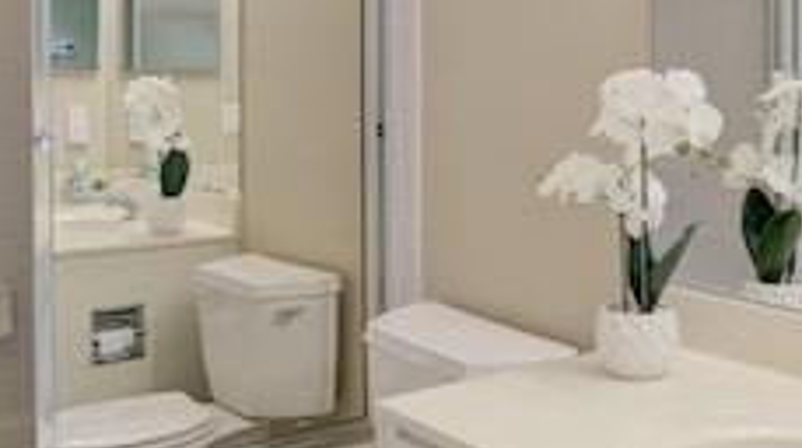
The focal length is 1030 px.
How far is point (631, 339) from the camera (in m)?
1.630
